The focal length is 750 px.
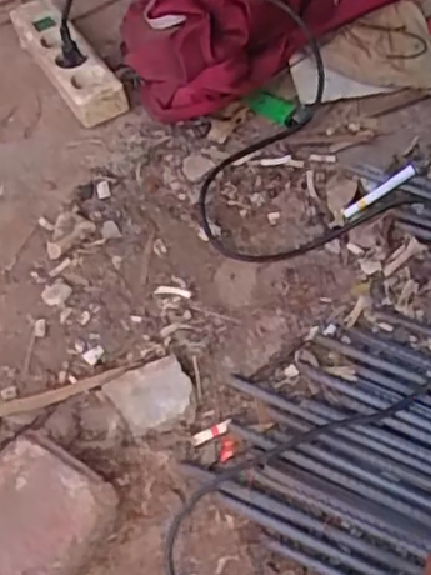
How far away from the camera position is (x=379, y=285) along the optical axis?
678mm

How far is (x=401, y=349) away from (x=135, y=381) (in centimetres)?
23.1

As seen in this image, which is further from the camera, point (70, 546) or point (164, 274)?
point (164, 274)

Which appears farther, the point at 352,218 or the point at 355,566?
the point at 352,218

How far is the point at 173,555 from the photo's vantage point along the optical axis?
593 mm

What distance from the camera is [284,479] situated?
596mm

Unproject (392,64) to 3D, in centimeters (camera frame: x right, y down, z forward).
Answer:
(19.4, -24.4, 79.0)

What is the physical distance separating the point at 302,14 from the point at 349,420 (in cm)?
46.0

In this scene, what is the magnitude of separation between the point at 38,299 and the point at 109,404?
130mm

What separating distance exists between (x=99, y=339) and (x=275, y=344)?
0.161 m

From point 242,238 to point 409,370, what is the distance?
21.1 cm

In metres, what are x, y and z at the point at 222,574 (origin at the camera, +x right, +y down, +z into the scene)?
(0.007, 0.215, 0.581)

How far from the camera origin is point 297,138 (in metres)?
0.781

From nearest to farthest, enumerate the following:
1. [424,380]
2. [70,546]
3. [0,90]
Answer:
[70,546] < [424,380] < [0,90]

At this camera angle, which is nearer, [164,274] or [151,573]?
[151,573]

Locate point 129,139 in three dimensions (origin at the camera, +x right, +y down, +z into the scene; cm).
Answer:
(-9.2, -16.1, 81.3)

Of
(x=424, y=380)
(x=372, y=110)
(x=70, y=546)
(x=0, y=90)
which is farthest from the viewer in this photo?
(x=0, y=90)

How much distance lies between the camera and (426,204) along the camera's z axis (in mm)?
685

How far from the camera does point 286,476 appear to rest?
0.596 metres

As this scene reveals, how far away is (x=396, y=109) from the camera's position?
0.778m

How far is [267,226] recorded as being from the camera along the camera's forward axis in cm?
73.7

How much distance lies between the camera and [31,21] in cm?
87.3
